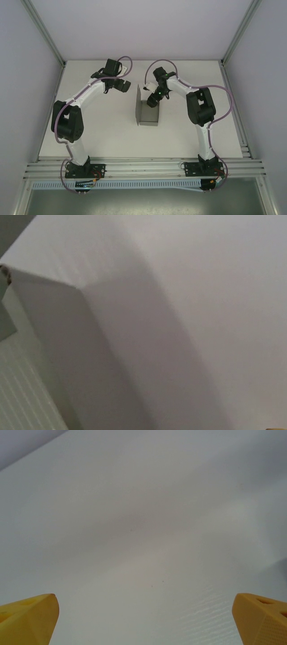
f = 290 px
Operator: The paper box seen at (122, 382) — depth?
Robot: approx. 11.3 cm
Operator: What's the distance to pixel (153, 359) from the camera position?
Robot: approx. 11.5 cm
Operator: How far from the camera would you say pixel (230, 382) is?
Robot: approx. 11.0 cm
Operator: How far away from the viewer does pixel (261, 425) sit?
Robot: approx. 10.8 cm
